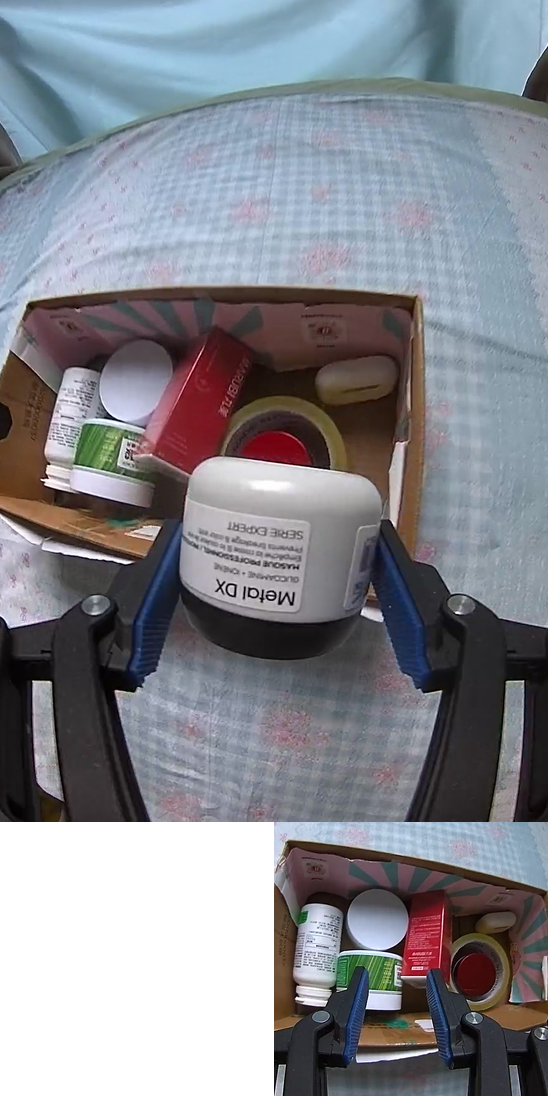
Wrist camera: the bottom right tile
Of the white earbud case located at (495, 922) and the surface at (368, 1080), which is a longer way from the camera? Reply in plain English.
The more distant is the white earbud case located at (495, 922).

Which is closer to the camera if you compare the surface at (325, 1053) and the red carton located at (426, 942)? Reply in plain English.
The surface at (325, 1053) is nearer the lens.

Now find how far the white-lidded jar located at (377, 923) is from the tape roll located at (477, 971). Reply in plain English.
Just about 13.1 cm.

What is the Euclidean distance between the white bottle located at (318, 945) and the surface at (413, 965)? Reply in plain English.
The distance is about 9.6 cm.

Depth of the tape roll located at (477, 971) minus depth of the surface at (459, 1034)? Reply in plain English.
I'd say 19.3 cm.

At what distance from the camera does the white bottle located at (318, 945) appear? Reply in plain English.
Approximately 21.5 cm.

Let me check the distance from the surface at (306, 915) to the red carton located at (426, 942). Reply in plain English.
approx 12.7 cm

